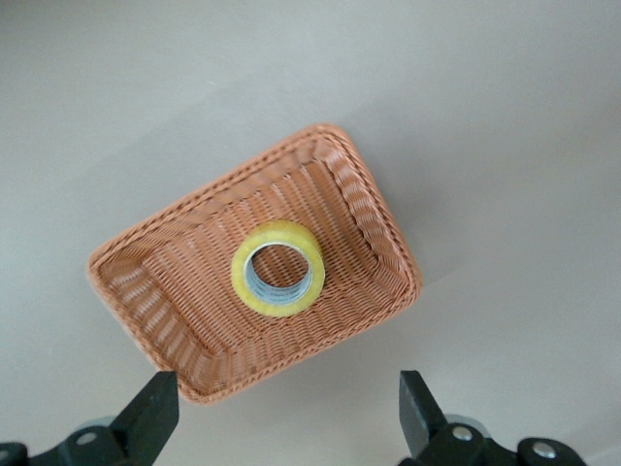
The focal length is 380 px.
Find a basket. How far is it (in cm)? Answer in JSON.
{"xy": [398, 244], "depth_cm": 43.0}
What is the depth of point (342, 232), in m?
0.49
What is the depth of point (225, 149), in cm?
46.0
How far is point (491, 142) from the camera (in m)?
0.46
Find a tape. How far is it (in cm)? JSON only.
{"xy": [278, 269], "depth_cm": 49.9}
